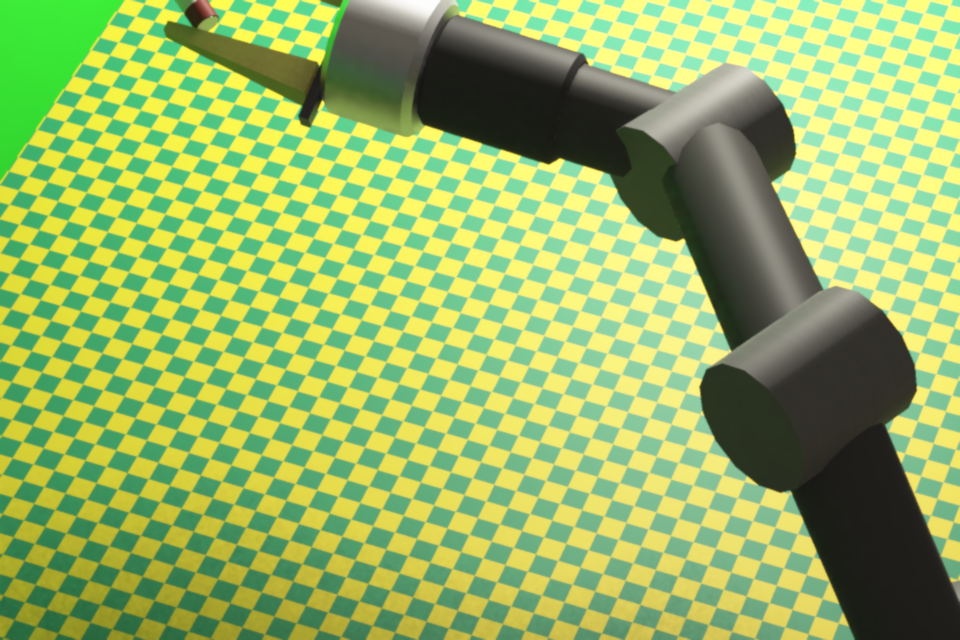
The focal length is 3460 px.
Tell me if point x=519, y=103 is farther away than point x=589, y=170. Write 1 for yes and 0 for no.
0
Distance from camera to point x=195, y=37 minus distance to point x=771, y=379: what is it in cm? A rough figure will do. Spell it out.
Thirty centimetres
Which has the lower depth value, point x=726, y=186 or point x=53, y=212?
Point x=726, y=186
